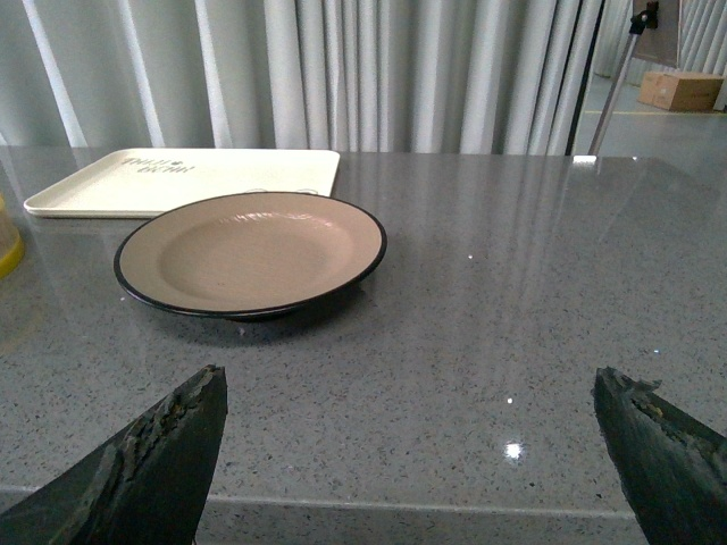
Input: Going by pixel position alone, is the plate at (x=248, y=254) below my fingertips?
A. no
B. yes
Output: A
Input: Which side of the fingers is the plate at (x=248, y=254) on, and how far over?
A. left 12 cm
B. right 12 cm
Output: A
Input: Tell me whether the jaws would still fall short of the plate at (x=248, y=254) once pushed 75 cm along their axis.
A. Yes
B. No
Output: B
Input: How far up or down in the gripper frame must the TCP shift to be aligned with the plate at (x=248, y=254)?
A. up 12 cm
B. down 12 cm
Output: B
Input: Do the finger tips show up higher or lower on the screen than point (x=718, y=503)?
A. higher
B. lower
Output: A
